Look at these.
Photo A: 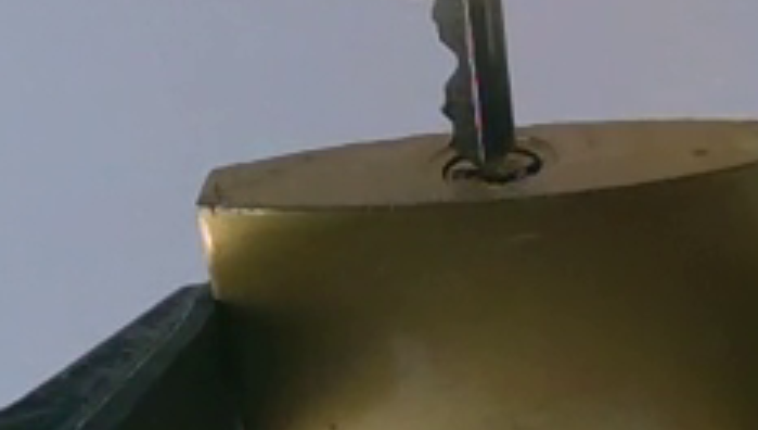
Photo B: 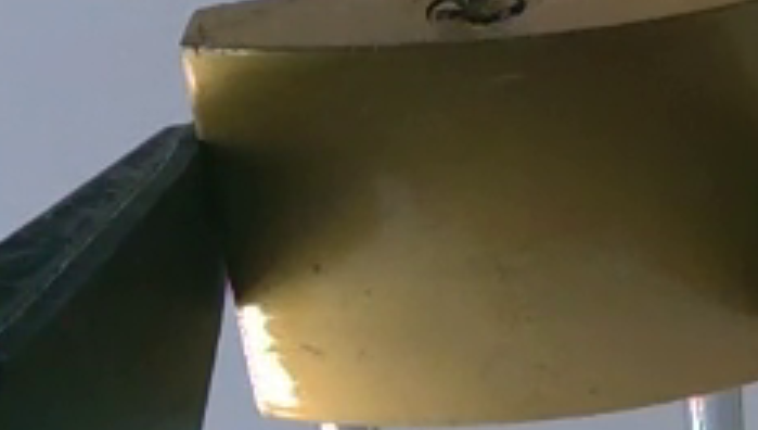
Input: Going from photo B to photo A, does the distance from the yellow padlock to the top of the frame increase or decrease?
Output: increase
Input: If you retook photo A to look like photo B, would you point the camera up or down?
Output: down
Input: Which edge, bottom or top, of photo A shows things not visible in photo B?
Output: top
